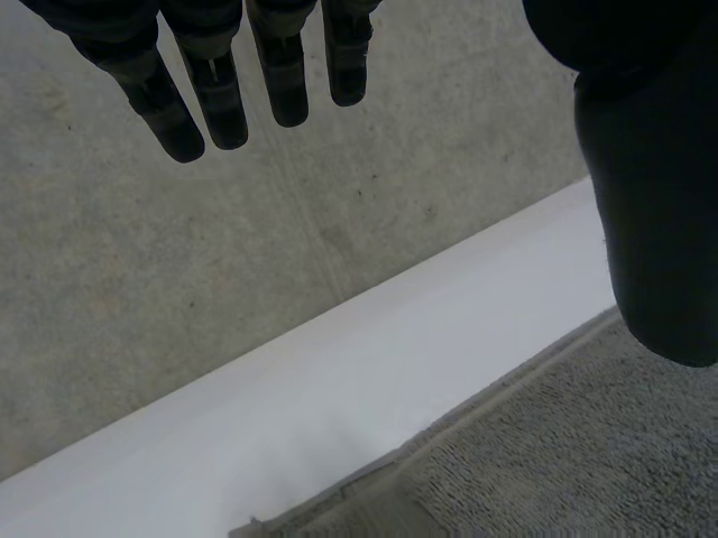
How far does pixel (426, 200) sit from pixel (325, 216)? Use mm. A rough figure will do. 189
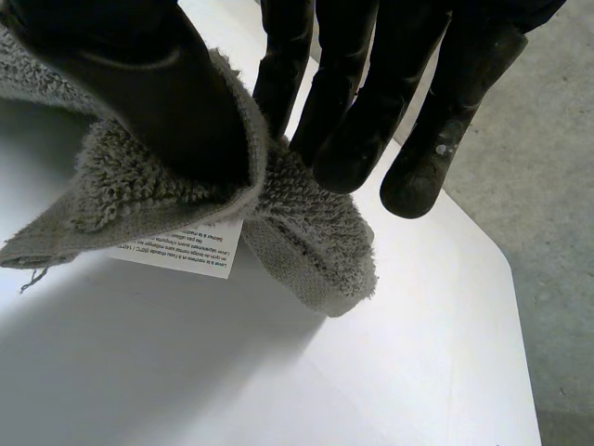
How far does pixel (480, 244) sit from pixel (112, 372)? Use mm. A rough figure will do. 597
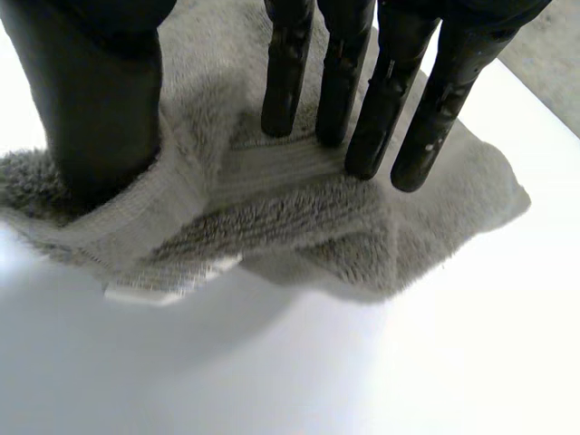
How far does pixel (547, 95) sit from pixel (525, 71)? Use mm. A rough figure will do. 52
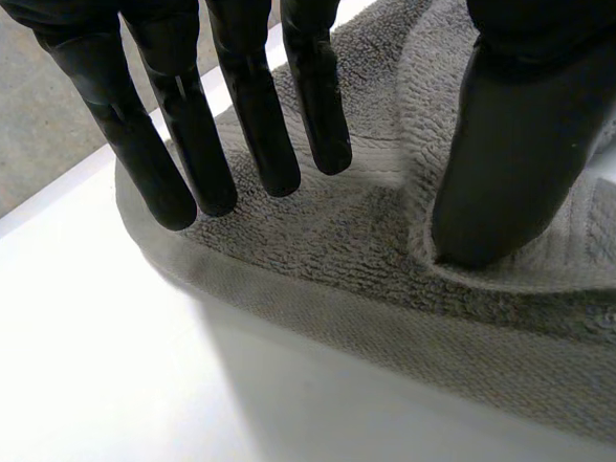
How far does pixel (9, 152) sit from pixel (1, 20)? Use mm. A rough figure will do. 167
